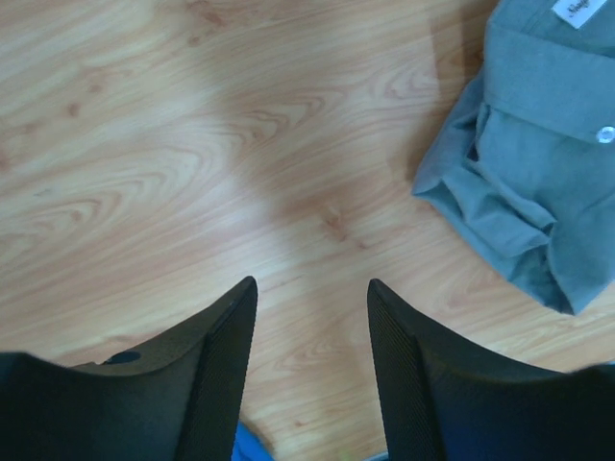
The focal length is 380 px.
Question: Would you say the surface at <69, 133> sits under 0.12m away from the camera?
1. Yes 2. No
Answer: 2. No

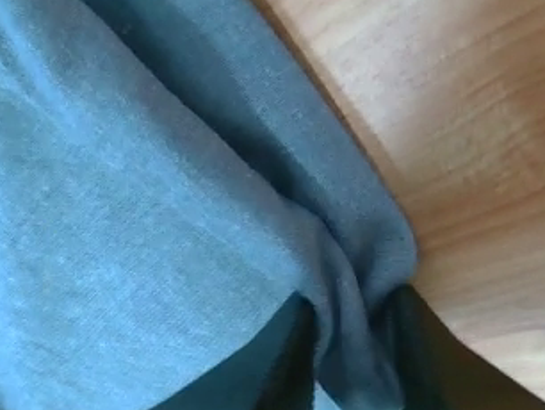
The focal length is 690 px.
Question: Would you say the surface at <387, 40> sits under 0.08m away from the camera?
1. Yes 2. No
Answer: 2. No

